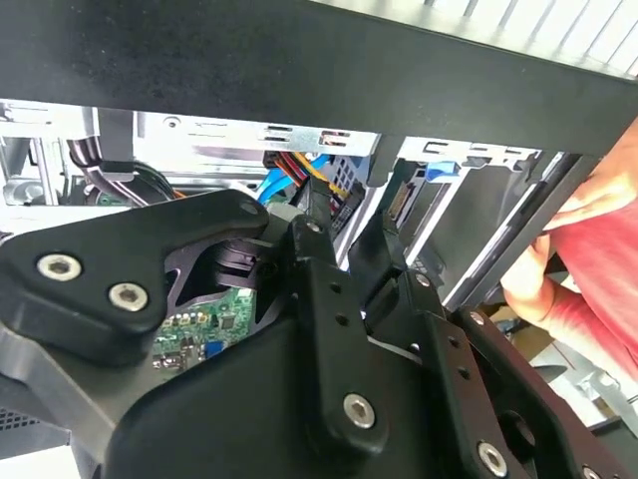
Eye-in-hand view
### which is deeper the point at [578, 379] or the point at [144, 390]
the point at [578, 379]

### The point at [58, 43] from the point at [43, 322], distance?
6.9 centimetres

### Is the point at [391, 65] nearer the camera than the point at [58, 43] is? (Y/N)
N

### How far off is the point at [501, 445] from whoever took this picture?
7.2 centimetres

